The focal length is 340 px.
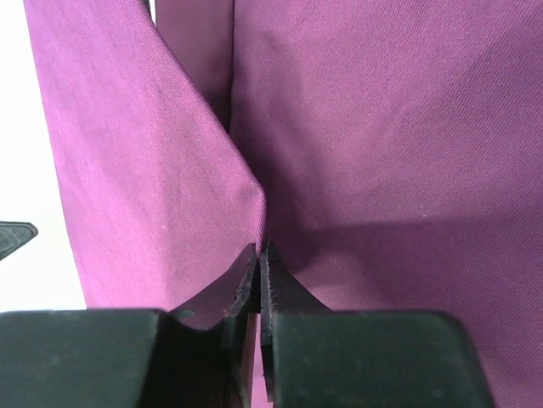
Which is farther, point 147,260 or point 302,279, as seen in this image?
point 147,260

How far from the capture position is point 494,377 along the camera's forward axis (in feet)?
0.362

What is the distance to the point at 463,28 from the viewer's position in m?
0.093

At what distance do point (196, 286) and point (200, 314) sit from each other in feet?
0.345

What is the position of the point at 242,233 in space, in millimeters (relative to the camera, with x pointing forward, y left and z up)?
(149, 13, -13)

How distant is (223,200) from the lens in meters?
0.146

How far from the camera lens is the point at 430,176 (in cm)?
10.9

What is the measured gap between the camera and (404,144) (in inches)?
4.44

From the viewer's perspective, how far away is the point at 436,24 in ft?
0.320

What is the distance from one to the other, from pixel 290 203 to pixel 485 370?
0.312 ft

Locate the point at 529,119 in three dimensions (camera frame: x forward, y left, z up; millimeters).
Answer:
(88, -69, 22)

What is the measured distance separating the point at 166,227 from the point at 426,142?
4.78 inches

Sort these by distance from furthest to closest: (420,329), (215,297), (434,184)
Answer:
(434,184), (215,297), (420,329)

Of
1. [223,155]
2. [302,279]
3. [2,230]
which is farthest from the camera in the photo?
[2,230]

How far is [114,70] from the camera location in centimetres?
15.2

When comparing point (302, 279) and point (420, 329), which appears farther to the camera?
point (302, 279)

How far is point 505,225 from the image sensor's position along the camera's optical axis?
98 mm

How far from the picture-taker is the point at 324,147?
135 millimetres

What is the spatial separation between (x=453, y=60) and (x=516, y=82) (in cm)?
1.8

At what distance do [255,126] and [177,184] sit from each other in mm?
45

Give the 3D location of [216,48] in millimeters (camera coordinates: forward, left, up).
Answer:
(148, 24, 69)

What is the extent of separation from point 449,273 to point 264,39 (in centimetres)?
11.6

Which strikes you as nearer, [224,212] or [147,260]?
[224,212]
